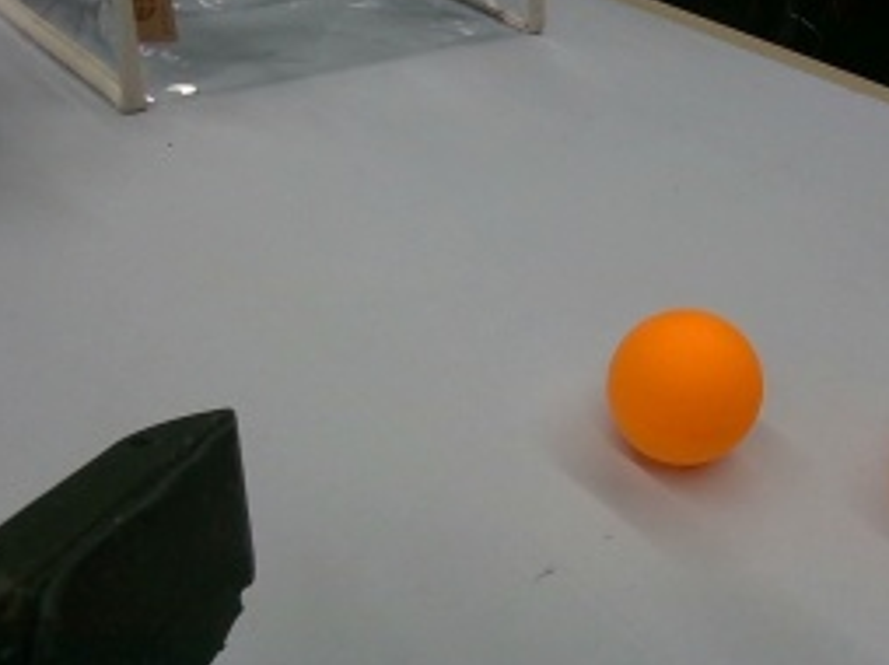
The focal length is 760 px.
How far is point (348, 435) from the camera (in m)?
0.20
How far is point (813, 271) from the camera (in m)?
0.29
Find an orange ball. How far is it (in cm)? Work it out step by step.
Pixel: (684, 386)
Opposite edges: (607, 386), (761, 386)
Apparent size = 761 - 607 = 154 px
Real size ~ 3.8 cm
Distance from the camera = focal length * real size / apparent size = 760 * 3.8 / 154 = 18.8 cm
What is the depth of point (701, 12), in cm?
156.8
